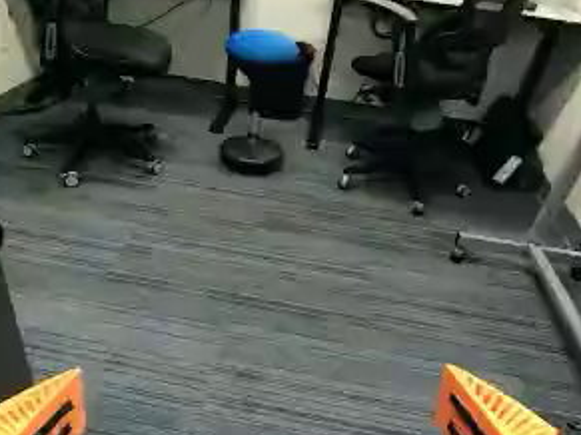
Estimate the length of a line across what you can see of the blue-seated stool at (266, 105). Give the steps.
Actual size ≈ 62.0 cm
Opposite edges: (263, 175), (271, 31)
Apparent size = √((271 − 263)² + (175 − 31)²) = 144 px
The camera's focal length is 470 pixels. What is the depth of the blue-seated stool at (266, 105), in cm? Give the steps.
Distance = focal length × actual size ÷ apparent size = 470 × 62.0 ÷ 144 = 202.4 cm
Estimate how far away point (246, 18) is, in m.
2.823
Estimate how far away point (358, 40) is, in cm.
277.4
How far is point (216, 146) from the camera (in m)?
2.514
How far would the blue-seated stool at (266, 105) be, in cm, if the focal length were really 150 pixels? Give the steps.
Distance = focal length × actual size ÷ apparent size = 150 × 62.0 ÷ 144 = 64.6 cm
